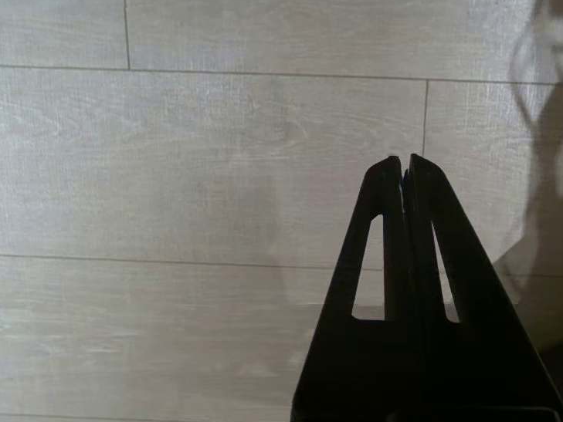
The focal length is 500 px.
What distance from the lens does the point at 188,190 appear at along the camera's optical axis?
1.757 ft

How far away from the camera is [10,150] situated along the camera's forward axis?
0.559m

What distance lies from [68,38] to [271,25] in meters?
0.198

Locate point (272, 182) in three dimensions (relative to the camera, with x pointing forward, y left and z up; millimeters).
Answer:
(517, 7, 30)

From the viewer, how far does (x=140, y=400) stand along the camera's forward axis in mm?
618

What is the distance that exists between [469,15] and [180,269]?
0.390 metres

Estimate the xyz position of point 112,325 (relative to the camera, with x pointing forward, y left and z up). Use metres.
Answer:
(0.597, 0.183, -0.126)

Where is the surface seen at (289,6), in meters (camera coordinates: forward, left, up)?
(0.467, -0.008, 0.191)

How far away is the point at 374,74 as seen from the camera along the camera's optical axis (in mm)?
470

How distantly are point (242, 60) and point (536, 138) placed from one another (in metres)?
0.295

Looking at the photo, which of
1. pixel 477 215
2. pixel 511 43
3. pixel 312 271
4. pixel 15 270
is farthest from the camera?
pixel 15 270

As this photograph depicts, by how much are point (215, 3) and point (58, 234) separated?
29.6 centimetres

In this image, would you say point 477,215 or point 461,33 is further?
point 477,215

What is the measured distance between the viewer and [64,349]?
0.617 m

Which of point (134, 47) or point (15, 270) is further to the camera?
point (15, 270)

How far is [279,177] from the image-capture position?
515 millimetres

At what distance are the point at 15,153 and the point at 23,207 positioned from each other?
5.8cm

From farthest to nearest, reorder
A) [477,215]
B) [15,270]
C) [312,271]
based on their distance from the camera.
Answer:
1. [15,270]
2. [312,271]
3. [477,215]

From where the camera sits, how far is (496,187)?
18.81 inches

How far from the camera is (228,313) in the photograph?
0.567 meters

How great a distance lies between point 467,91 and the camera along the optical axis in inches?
18.02

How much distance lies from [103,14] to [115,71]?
0.175ft
